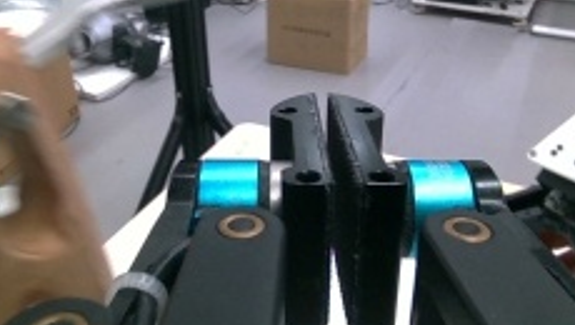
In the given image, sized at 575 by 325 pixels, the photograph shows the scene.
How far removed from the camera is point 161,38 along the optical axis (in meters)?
2.500

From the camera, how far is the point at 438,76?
247.3 centimetres

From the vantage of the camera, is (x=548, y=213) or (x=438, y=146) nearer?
(x=548, y=213)

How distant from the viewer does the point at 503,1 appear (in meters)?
3.199

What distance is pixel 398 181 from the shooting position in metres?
0.086

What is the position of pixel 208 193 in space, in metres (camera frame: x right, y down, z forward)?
(-0.013, 0.005, 0.087)

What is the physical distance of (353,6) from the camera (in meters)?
2.375

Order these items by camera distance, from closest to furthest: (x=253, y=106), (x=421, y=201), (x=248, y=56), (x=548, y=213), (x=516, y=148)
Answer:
(x=421, y=201) → (x=548, y=213) → (x=516, y=148) → (x=253, y=106) → (x=248, y=56)

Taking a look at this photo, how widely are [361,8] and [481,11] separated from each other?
1.004 m

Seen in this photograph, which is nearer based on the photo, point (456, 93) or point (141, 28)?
point (456, 93)

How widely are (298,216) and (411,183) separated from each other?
19 mm

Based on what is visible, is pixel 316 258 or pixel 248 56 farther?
pixel 248 56

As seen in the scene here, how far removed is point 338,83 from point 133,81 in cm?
95.5

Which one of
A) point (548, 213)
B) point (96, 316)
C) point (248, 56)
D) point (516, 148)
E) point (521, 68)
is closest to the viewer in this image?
point (96, 316)

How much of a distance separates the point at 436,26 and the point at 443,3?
9.88 inches

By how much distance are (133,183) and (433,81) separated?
4.582ft

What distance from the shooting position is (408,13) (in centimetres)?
323.8

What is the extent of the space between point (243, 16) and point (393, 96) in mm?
1364

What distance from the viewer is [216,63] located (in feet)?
8.772

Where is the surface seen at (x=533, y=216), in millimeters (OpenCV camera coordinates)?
(215, 46, 486)

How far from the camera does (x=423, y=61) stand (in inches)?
103.27

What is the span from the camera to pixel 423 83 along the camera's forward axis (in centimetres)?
240.7

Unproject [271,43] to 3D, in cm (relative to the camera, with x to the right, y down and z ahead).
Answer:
(-8.0, -58.1, 261.6)
